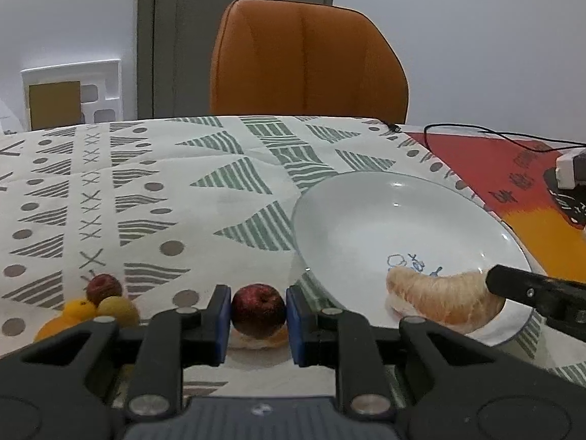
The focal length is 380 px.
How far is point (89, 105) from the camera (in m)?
1.546
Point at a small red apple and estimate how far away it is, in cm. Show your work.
Pixel: (257, 306)
Opposite edges: (258, 283), (258, 338)
Apparent size = 338 - 283 = 55 px
Real size ≈ 2.1 cm
Distance from the camera = focal length · real size / apparent size = 380 · 2.1 / 55 = 14.5 cm
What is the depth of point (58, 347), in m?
0.077
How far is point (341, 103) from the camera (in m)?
0.852
